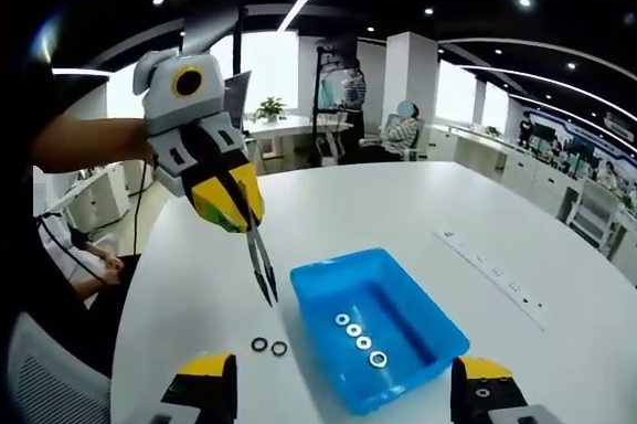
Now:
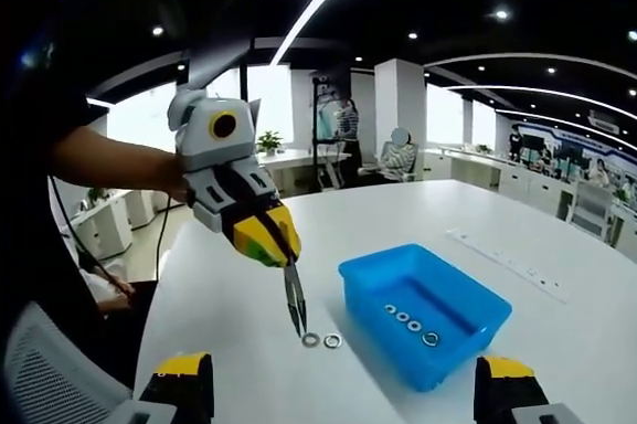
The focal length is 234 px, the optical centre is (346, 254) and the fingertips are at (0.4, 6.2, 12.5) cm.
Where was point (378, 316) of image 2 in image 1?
[324, 329]
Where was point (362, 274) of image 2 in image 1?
[318, 279]
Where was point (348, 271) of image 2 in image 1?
[298, 278]
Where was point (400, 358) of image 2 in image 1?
[337, 380]
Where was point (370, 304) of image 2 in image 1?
[318, 314]
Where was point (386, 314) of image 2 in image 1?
[336, 326]
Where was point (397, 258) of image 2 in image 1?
[360, 263]
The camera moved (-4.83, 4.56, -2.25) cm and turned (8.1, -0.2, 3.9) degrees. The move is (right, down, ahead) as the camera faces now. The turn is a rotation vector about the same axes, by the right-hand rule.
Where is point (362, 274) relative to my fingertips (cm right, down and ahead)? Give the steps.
Match in image 1: (318, 279)
Lens distortion: small
With the camera's turn undone = (318, 279) rotated by (-8.1, 0.2, -3.9) degrees = (321, 315)
Parallax in x = 321 - 362 = -41 px
Pixels from centre = 321 - 346 = -25 px
Depth = (focal length * move right - pixels from centre * move ahead) / parallax = (234 * (-4.83) - (-25) * (-2.25)) / (-41) = (-1130.22 - 56.25) / (-41) = -1186.47 / (-41) = 28.9 cm
Right of the camera = (x - centre x) * depth / focal length = (362 - 346) * 28.9 / 234 = 2.0 cm
Down from the camera = (y - centre y) * depth / focal length = (274 - 254) * 28.9 / 234 = 2.5 cm
Offset = (right, down, depth) - fingertips = (2.0, 2.5, 28.9) - (0.4, 6.2, 12.5) = (1.6, -3.7, 16.4) cm
Is that point where the fingertips would close? no
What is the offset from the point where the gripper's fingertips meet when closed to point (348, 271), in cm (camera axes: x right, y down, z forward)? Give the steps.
Match in image 1: (298, 278)
Lens distortion: small
With the camera's turn undone = (298, 278) rotated by (-8.1, 0.2, -3.9) degrees = (301, 315)
Parallax in x = 301 - 348 = -47 px
Pixels from centre = 301 - 346 = -45 px
Depth = (focal length * move right - pixels from centre * move ahead) / parallax = (234 * (-4.83) - (-45) * (-2.25)) / (-47) = (-1130.22 - 101.25) / (-47) = -1231.47 / (-47) = 26.2 cm
Right of the camera = (x - centre x) * depth / focal length = (348 - 346) * 26.2 / 234 = 0.2 cm
Down from the camera = (y - centre y) * depth / focal length = (271 - 254) * 26.2 / 234 = 1.9 cm
Offset = (right, down, depth) - fingertips = (0.2, 1.9, 26.2) - (0.4, 6.2, 12.5) = (-0.2, -4.3, 13.7) cm
Is that point where the fingertips would close? no
